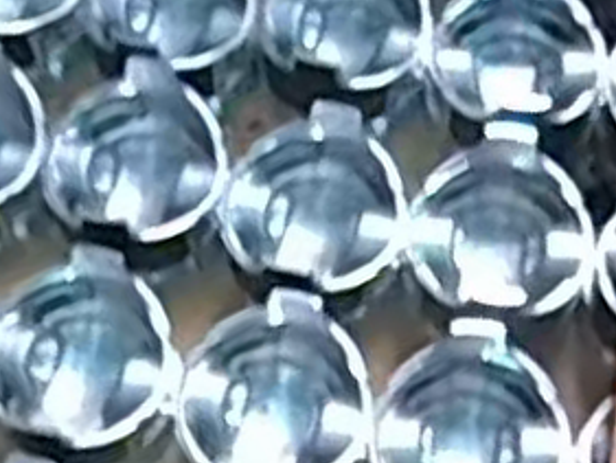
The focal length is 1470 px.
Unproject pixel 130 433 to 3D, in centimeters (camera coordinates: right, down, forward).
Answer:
(-7.8, 8.8, 64.3)

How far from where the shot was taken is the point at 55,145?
710mm

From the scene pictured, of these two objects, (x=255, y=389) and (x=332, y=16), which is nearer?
(x=255, y=389)

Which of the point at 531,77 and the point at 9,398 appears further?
the point at 531,77

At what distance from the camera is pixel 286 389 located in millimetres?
682

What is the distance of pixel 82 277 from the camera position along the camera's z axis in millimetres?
699

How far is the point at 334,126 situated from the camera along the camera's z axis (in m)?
0.67

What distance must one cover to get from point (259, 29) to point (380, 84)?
7.0 centimetres

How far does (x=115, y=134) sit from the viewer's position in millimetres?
733

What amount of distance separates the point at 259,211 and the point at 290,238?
2.3cm

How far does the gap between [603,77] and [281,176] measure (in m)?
0.17

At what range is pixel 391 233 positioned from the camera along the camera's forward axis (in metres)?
0.69

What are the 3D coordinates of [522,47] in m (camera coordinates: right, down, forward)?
(0.111, -0.095, 0.763)

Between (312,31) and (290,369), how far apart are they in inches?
7.29

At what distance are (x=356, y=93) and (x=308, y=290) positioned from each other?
112 millimetres

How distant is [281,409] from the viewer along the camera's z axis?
2.227ft

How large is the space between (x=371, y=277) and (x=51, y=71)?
9.19 inches

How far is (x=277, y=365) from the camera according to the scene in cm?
68.3

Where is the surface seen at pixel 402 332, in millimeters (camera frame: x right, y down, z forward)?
(46, 49, 709)

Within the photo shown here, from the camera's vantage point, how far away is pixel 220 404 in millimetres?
655

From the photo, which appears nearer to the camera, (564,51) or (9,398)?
(9,398)
